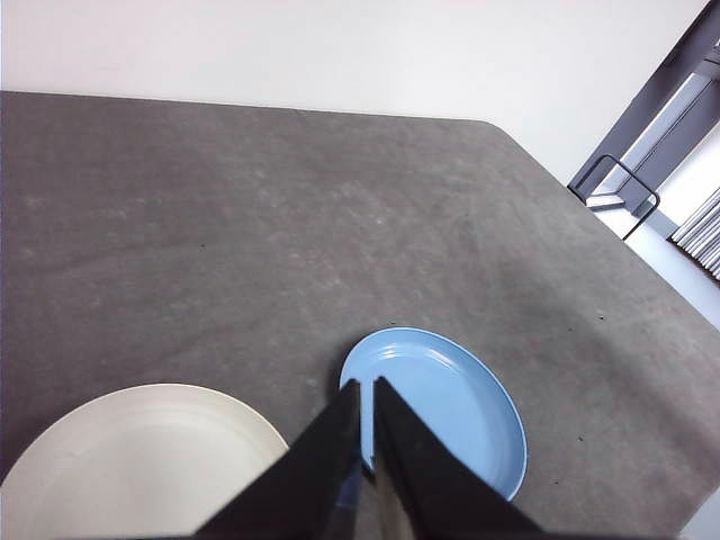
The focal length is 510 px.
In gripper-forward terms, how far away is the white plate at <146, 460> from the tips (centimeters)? Roughly 20.7 cm ahead of the tips.
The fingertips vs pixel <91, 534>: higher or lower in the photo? In the photo, the fingertips appear higher than pixel <91, 534>.
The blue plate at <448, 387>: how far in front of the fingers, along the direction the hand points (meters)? Around 0.367 m to go.
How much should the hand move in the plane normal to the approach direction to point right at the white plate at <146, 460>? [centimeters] The in-plane displacement from the gripper axis to the white plate at <146, 460> amounts to 16.8 cm to the left and 19.9 cm down.
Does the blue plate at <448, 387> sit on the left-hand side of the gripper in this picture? no
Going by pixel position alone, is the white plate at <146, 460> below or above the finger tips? The white plate at <146, 460> appears below the finger tips in the picture.
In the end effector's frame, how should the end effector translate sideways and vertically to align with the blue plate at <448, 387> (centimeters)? The sideways and vertical offset from the gripper's axis to the blue plate at <448, 387> is 8.5 cm to the right and 24.1 cm down.
